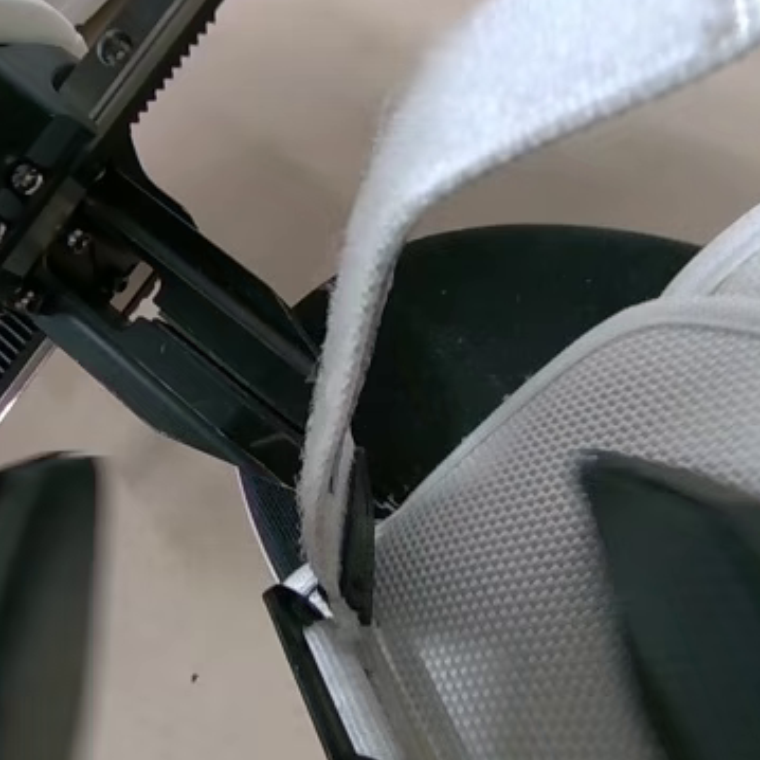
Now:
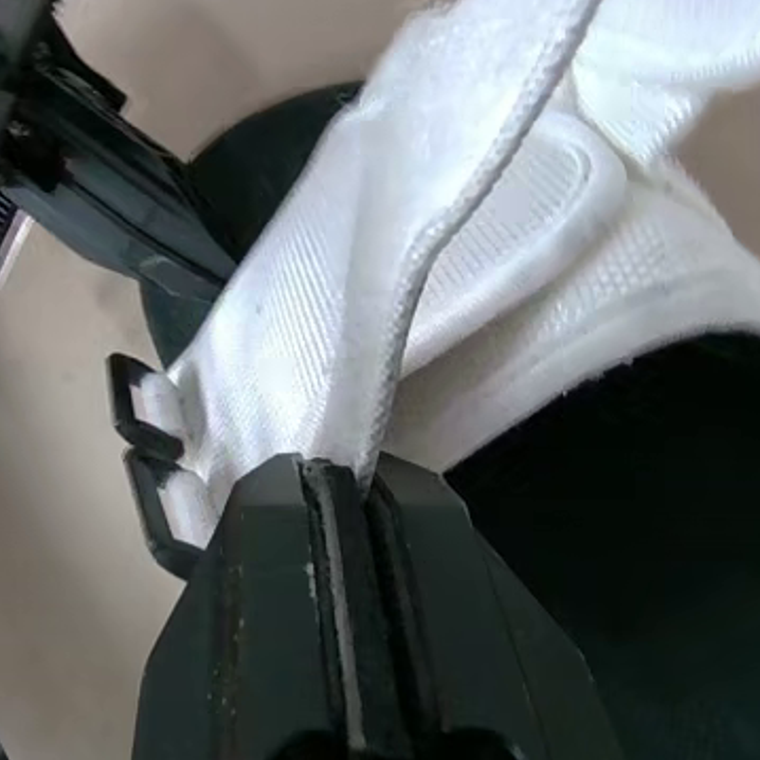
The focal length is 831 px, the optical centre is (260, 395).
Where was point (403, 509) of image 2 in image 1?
on the gripper
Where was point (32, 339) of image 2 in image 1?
hidden
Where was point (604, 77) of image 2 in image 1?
out of view
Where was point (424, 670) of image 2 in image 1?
on the gripper
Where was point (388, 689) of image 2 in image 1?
on the gripper
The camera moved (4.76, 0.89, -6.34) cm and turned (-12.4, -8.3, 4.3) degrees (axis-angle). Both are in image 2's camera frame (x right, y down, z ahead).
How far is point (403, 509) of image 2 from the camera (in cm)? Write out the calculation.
In image 1: it moves with the camera, so can't triangulate
Depth by eye: about 7.3 cm
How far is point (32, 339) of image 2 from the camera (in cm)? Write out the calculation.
In image 1: hidden, so can't triangulate
Depth by eye: about 29.2 cm
